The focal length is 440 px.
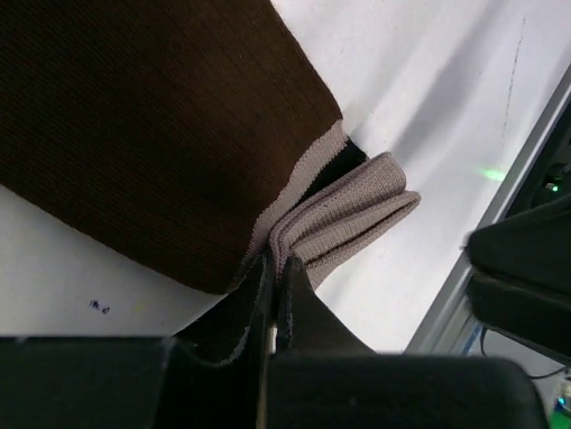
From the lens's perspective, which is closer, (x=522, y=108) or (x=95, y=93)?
(x=95, y=93)

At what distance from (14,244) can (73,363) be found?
84 millimetres

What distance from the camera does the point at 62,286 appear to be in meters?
0.11

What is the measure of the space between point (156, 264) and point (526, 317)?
124 millimetres

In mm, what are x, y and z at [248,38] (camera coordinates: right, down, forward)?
(-10, -50, 124)

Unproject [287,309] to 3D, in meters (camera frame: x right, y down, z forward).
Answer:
(0.001, 0.021, 0.096)

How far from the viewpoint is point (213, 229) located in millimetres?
133

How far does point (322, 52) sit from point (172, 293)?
0.09 m

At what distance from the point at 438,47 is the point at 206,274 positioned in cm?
14.6

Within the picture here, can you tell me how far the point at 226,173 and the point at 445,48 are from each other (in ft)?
0.43

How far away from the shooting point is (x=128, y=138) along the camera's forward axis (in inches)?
4.35

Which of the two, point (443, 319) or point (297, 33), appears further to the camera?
point (443, 319)

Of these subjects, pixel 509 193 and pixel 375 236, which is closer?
pixel 375 236

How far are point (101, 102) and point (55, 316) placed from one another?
0.183 ft

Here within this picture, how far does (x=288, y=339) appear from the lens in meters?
0.08

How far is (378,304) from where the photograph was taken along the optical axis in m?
0.22

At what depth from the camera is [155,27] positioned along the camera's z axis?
106 millimetres

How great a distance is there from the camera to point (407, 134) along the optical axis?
19.8 centimetres

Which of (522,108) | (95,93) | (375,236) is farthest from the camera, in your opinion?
(522,108)

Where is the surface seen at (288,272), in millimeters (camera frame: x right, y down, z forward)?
(1, 16, 123)

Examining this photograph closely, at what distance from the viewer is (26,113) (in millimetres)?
95

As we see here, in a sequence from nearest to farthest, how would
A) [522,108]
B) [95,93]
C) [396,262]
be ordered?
[95,93]
[396,262]
[522,108]

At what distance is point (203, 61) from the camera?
11.7cm
